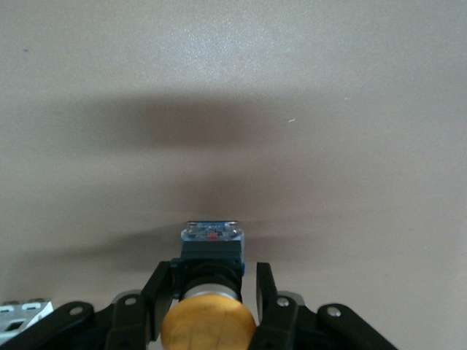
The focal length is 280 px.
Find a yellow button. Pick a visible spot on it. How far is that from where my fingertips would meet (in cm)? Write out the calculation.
Where the fingertips would meet: at (216, 278), depth: about 16.4 cm
Yellow button: at (211, 321), depth: about 10.7 cm
Forward = object depth - fingertip depth = 10.7 - 16.4 = -5.7 cm
Right of the fingertips: about 0.2 cm
Down from the fingertips: about -0.5 cm
Total distance = sqrt(forward^2 + right^2 + down^2) = sqrt((-5.7)^2 + 0.2^2 + (-0.5)^2) = 5.7 cm
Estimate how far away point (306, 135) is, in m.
0.168
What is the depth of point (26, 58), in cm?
14.7
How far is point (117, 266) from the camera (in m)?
0.184
